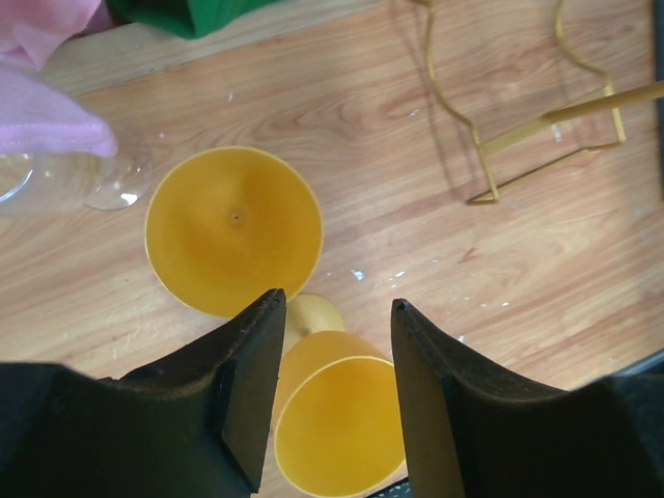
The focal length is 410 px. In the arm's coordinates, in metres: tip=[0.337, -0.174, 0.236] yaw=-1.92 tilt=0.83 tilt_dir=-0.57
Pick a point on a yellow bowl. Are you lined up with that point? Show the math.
Yellow bowl: pixel (335, 412)
Spot straight below the gripper: (309, 279)
Gap right in the image ≈ 0.024 m
Gap up in the image ≈ -0.093 m
Image right, in the arm's axes = (cos(yaw), sin(yaw)) = (cos(-1.92), sin(-1.92)) = (-0.342, -0.940)
Image up, in the arm's axes = (-sin(yaw), cos(yaw)) = (0.940, -0.342)
Move = gap right × image right + gap up × image up = 0.024 × (-0.342, -0.940) + (-0.093) × (0.940, -0.342) = (-0.096, 0.009) m
New position = tip + move = (0.337, -0.174) + (-0.096, 0.009) = (0.241, -0.165) m
Length of the move = √((-0.096)² + 0.009²) = 0.096 m
Lined up (within 0.02 m)? 0.096 ≥ 0.02, so no
